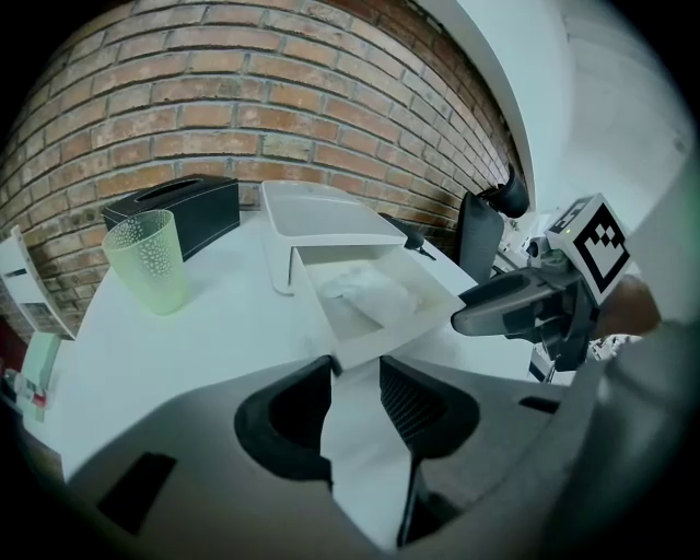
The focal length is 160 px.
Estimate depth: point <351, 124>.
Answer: approx. 0.316 metres
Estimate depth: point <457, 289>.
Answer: approx. 0.350 metres
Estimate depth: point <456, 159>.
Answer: approx. 0.524 metres
